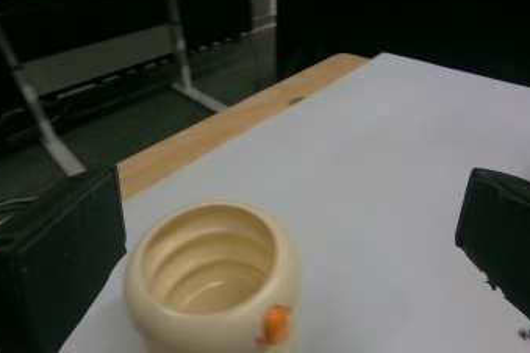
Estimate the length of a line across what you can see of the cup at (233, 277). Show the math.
True span: about 10.1 cm
Edge pixels: (125, 277), (299, 277)
Apparent span = 299 - 125 = 174 px
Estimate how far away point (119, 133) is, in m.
1.736
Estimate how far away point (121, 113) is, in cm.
189.9
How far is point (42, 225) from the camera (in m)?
0.062
